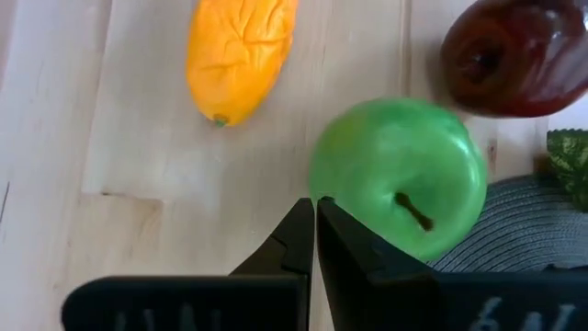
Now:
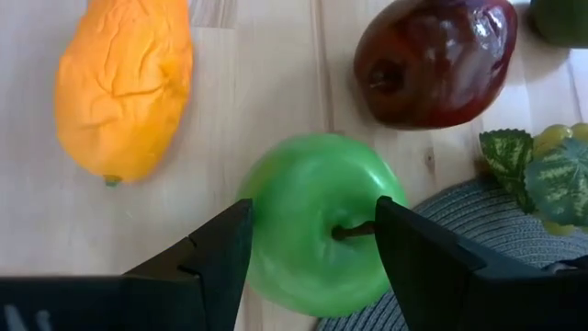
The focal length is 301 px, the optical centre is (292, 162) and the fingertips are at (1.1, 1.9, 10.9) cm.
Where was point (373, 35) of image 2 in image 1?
[472, 19]
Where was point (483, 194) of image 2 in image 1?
[539, 190]
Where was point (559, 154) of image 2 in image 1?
out of view
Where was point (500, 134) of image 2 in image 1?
[570, 134]
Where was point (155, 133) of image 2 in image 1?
[266, 83]
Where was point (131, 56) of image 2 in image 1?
[263, 7]
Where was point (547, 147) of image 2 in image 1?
out of view
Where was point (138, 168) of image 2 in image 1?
[241, 113]
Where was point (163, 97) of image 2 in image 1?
[278, 50]
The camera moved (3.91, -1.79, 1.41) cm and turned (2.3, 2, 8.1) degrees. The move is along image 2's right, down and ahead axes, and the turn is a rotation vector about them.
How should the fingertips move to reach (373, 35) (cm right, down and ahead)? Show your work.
In image 1: (472, 19)
Lens distortion: small
Corrected for the turn = (472, 19) rotated by (-2.3, -2, -8.1) degrees = (435, 14)
Shift in x = 435 - 373 = 62 px
Pixels from centre = 435 - 292 = 143 px
Depth = (focal length * move right - pixels from centre * move ahead) / shift = (301 * 3.91 - 143 * 1.41) / 62 = (1176.91 - 201.63) / 62 = 975.28 / 62 = 15.7 cm
Right of the camera = (x - centre x) * depth / focal length = (373 - 292) * 15.7 / 301 = 4.2 cm
Down from the camera = (y - centre y) * depth / focal length = (35 - 162) * 15.7 / 301 = -6.6 cm
Offset = (right, down, depth) - fingertips = (4.2, -6.6, 15.7) - (1.1, 1.9, 10.9) = (3.1, -8.5, 4.8) cm
Between the fingers? no
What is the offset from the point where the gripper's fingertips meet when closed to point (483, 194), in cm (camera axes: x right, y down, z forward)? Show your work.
In image 1: (539, 190)
Lens distortion: small
Corrected for the turn = (539, 190) rotated by (-2.3, -2, -8.1) degrees = (525, 168)
Shift in x = 525 - 483 = 42 px
Pixels from centre = 525 - 292 = 233 px
Depth = (focal length * move right - pixels from centre * move ahead) / shift = (301 * 3.91 - 233 * 1.41) / 42 = (1176.91 - 328.53) / 42 = 848.38 / 42 = 20.2 cm
Right of the camera ≈ 13.0 cm
Down from the camera ≈ 2.2 cm
Offset = (right, down, depth) - fingertips = (13.0, 2.2, 20.2) - (1.1, 1.9, 10.9) = (11.9, 0.3, 9.3) cm
Between the fingers? no
